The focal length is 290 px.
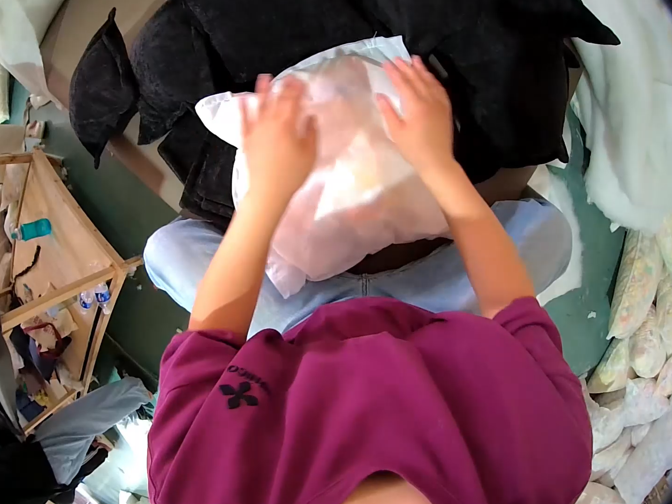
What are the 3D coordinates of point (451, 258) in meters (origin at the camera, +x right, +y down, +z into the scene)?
(0.213, 0.011, 0.492)

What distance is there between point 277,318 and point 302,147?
31.1 centimetres

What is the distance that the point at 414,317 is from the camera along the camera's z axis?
410 millimetres

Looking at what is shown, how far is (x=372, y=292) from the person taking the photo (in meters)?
0.53

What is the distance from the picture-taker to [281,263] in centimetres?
47.9

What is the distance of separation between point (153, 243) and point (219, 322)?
0.887ft

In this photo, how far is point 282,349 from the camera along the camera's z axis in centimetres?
37.9

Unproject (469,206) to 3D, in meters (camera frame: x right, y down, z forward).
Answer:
(0.174, -0.058, 0.337)

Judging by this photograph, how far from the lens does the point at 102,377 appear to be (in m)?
1.22

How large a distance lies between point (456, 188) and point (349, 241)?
187 millimetres

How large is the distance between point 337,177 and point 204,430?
13.50 inches

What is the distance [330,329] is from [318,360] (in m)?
0.09

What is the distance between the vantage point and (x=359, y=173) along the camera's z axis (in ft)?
1.27

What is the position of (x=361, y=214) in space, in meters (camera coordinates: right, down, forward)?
(0.038, -0.054, 0.414)

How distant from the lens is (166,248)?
17.80 inches

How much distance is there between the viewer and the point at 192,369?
0.26 metres

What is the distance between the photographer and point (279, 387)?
0.28 m
